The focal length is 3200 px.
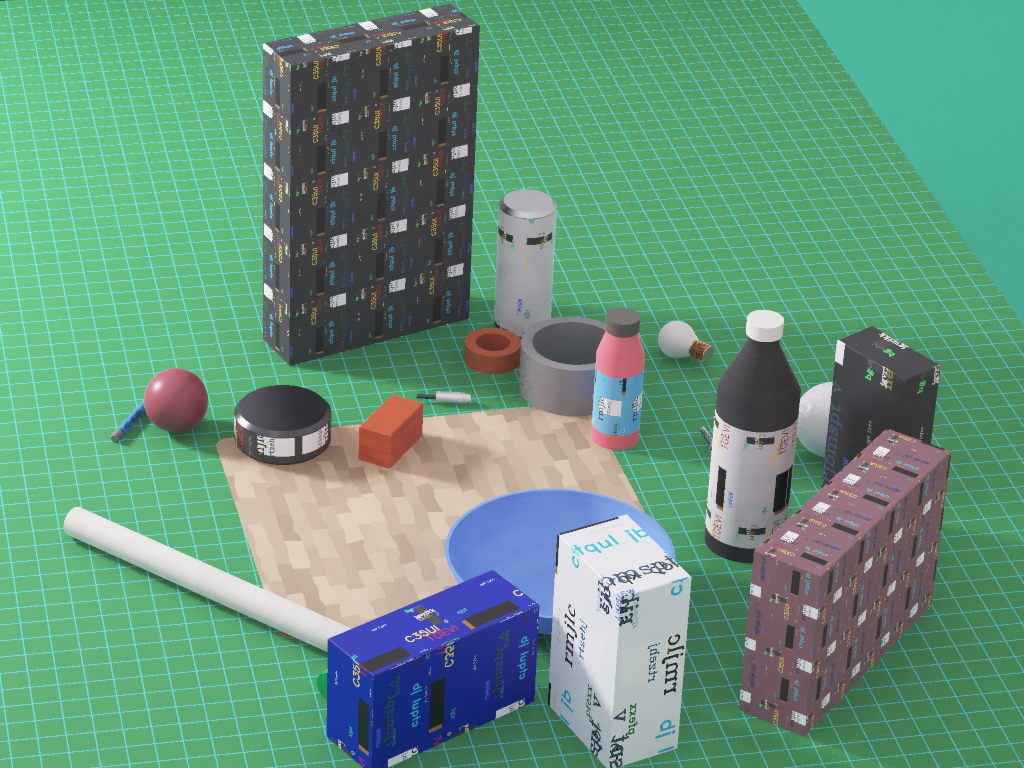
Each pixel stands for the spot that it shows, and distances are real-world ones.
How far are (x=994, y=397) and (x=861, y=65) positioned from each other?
2.28 metres

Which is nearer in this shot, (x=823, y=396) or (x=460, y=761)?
(x=460, y=761)

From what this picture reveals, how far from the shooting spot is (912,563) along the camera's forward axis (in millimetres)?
2568

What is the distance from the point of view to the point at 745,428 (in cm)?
261.8

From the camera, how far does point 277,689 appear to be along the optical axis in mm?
2508

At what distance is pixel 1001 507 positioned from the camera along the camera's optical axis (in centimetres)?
277.3

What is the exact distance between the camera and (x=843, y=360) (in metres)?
2.65

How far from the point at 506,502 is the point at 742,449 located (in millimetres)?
203

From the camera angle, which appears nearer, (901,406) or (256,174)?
(901,406)

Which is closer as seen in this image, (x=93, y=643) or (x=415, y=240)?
(x=93, y=643)

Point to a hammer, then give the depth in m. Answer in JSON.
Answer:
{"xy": [205, 581], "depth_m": 2.594}

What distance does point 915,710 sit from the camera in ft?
8.26

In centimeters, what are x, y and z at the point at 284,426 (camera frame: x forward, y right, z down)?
(277.3, -19.7, 3.7)

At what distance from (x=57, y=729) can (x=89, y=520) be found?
253mm

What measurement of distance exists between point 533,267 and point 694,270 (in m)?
0.23

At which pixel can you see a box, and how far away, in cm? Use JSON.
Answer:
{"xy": [368, 181], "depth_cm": 287.5}

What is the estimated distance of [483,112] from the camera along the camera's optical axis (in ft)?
11.12

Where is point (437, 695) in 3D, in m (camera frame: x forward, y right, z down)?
(2.429, -0.057, 0.236)

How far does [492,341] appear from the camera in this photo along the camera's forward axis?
2.96m
